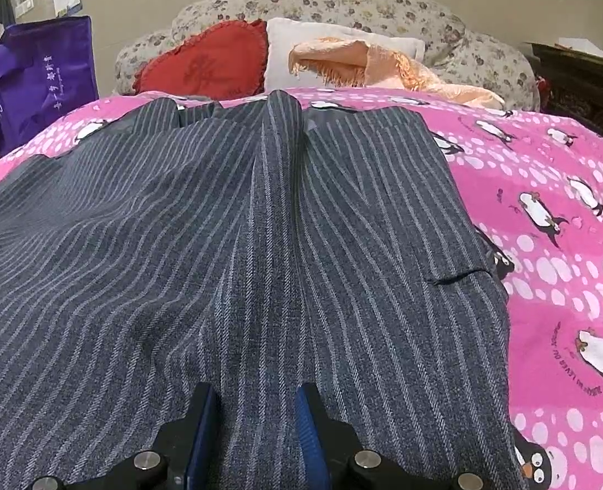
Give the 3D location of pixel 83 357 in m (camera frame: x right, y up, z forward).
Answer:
(-0.077, -0.038, 0.099)

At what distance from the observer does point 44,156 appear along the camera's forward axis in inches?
11.50

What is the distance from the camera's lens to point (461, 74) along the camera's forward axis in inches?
31.04

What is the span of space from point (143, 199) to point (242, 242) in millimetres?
83

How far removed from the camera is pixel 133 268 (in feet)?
0.468

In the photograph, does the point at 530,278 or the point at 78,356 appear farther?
the point at 530,278

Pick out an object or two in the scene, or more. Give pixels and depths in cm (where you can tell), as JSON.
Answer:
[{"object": "orange fringed cloth", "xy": [369, 64], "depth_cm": 62.6}, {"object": "pink penguin bedspread", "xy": [591, 305]}]

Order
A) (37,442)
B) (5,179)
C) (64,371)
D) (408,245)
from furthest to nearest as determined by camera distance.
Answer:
1. (5,179)
2. (408,245)
3. (64,371)
4. (37,442)

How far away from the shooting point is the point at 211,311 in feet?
0.408

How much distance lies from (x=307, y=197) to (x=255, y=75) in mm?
751

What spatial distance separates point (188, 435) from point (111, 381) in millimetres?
42

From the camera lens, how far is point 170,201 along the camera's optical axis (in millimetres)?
185

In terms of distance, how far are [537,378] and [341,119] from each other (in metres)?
0.231

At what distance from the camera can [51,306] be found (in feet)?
0.368

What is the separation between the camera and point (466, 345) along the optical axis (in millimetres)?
112

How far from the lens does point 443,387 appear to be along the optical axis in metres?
0.103

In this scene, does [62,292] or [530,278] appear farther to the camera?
[530,278]

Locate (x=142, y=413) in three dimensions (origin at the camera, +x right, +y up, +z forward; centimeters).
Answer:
(-5.2, -5.4, 9.3)
